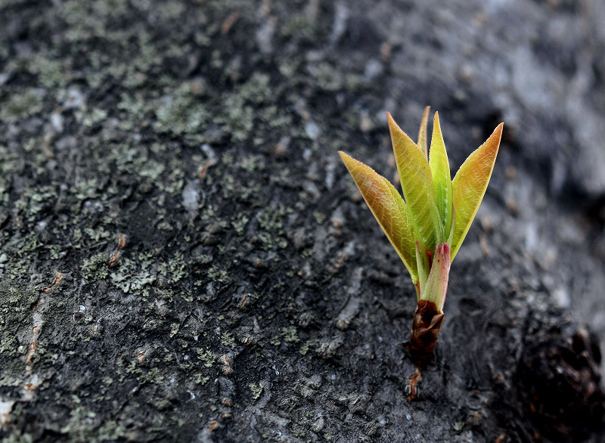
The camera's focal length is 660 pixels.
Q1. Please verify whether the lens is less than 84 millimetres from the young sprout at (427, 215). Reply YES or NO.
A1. NO

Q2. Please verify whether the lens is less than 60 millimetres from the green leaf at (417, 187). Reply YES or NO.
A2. NO

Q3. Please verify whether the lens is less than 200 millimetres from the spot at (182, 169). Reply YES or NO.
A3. YES

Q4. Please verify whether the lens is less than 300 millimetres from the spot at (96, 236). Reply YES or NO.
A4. YES

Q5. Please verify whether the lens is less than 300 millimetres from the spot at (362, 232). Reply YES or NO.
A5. YES

